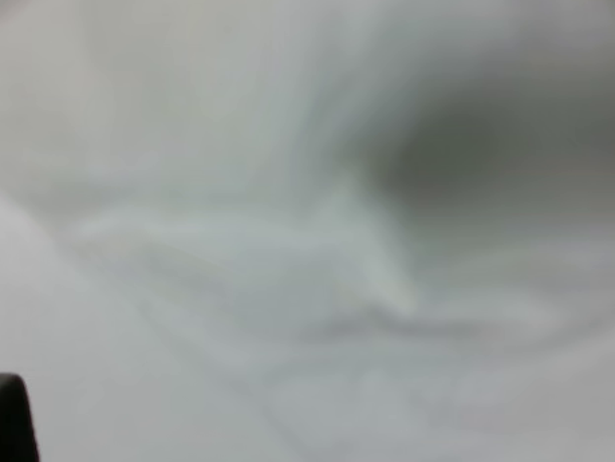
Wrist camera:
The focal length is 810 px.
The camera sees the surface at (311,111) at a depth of 10.3 inches.
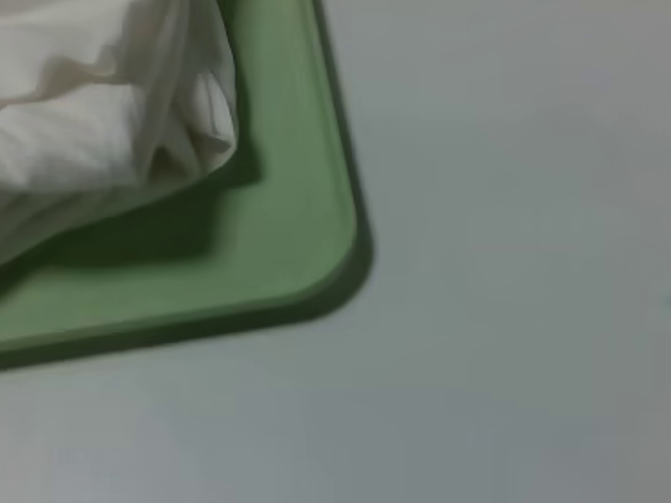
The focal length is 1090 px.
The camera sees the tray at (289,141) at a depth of 17.7 inches.
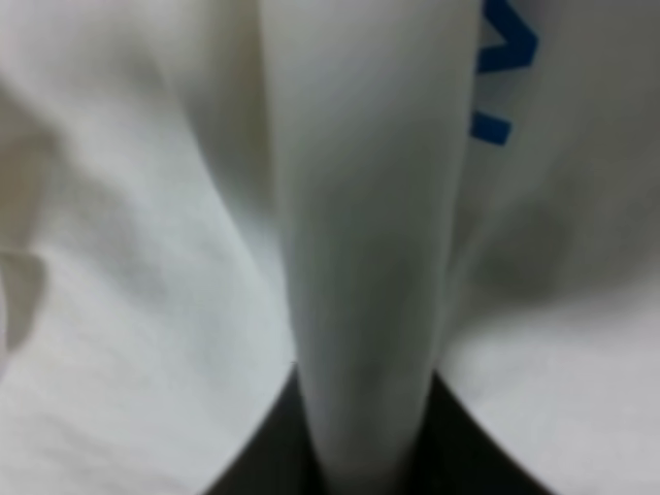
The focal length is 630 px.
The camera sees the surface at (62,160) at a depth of 5.7 inches.
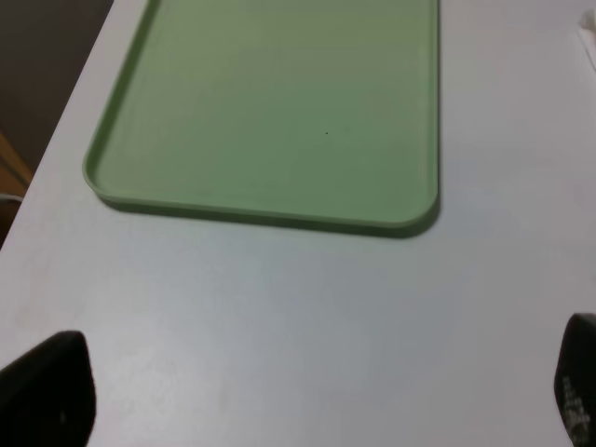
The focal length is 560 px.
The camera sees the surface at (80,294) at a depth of 15.1 inches.
